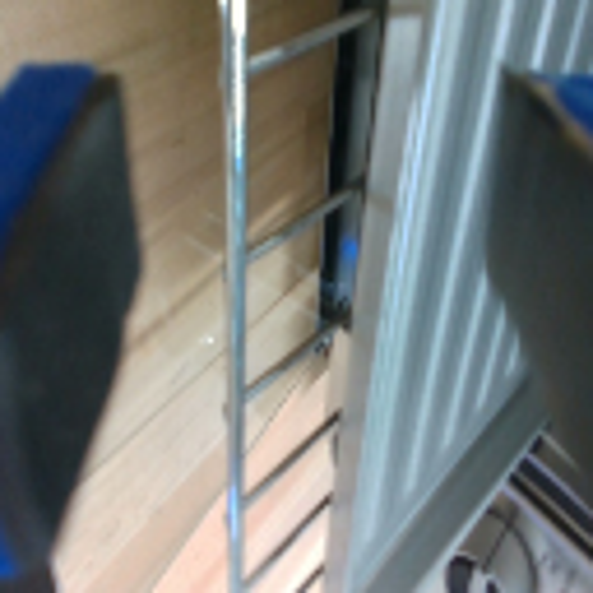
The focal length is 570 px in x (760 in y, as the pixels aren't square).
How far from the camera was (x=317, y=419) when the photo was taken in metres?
0.365

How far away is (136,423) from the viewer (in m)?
0.225

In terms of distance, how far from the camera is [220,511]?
1.002 feet

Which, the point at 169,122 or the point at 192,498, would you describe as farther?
the point at 192,498

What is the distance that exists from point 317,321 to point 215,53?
0.460 ft

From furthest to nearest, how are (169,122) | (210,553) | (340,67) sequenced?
(210,553) → (340,67) → (169,122)

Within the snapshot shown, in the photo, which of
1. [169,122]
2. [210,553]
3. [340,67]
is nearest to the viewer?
[169,122]

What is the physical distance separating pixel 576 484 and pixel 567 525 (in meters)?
0.013

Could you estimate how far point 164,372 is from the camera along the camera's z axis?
22.7 cm

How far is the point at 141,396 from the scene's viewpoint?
0.221 m

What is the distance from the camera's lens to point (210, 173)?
209mm

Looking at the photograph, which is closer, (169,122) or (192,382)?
(169,122)

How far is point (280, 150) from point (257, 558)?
215 mm

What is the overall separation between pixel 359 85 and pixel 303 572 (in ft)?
1.015

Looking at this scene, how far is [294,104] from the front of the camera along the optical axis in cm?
23.3

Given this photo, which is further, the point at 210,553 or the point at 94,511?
the point at 210,553

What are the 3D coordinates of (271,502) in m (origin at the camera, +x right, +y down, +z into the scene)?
(-0.016, 0.096, 0.355)

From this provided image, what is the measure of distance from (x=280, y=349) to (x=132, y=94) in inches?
5.56

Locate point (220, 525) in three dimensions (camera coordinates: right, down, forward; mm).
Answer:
(-41, 93, 308)

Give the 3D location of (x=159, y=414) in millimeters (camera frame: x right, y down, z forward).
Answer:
(-56, 37, 234)

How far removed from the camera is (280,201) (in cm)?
24.8

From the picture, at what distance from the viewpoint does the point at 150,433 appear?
23.3 centimetres
